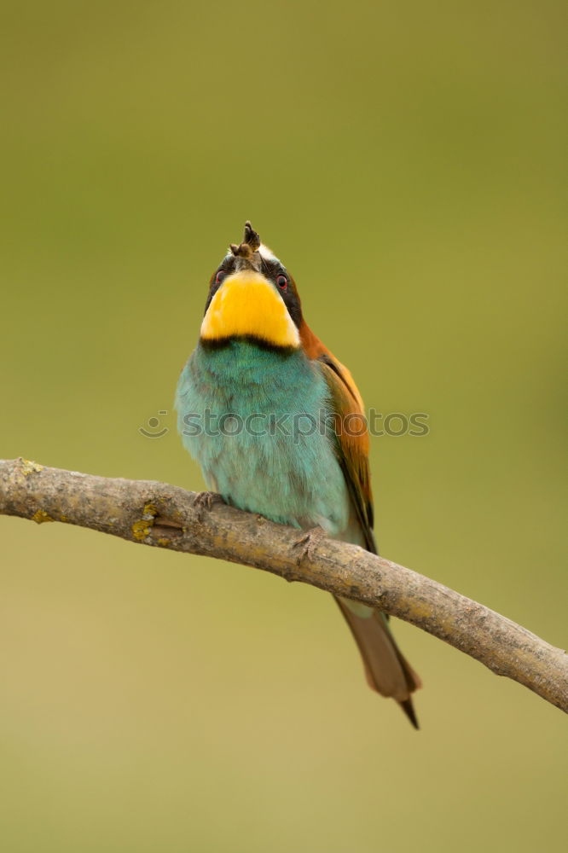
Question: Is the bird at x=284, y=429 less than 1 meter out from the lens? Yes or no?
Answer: Yes

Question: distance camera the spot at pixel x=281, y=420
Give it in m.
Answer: Roughly 0.510 meters

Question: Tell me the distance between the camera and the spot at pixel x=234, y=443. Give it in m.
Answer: Roughly 0.510 meters

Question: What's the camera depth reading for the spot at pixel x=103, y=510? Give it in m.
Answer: Roughly 0.472 meters

